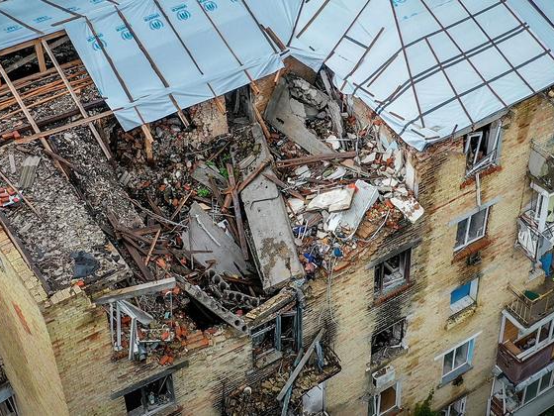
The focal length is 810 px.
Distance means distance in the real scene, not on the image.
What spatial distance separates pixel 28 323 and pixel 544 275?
60.7 feet

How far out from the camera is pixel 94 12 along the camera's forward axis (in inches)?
987

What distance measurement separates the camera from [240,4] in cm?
2597

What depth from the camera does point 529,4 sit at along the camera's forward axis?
81.3 ft

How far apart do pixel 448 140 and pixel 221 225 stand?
22.7 ft

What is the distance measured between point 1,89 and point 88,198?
507cm

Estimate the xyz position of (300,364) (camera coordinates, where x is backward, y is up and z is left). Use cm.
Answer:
(-2351, -456, -68)

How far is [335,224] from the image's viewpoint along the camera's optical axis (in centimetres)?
2275

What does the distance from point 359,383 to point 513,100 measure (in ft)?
34.9

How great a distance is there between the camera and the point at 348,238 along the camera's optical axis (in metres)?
22.5

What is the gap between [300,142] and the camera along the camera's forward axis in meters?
25.2

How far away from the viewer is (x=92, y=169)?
75.1 ft

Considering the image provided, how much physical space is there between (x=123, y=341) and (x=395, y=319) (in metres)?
9.58

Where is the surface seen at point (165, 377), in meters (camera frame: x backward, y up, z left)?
(-22.00, -4.61, 3.02)

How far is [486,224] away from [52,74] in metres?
14.5

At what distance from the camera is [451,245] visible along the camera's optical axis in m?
25.3

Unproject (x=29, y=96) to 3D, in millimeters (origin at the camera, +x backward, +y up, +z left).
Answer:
(-24228, 3316, 7382)

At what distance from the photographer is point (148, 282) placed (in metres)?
20.1

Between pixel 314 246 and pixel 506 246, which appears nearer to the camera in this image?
pixel 314 246

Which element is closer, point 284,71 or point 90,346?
point 90,346

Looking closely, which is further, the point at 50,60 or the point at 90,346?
the point at 50,60
